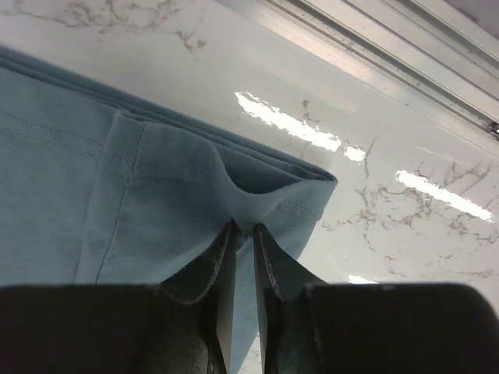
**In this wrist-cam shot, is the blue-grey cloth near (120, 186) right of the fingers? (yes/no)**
no

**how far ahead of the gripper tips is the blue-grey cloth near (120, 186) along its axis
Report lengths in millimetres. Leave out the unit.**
6

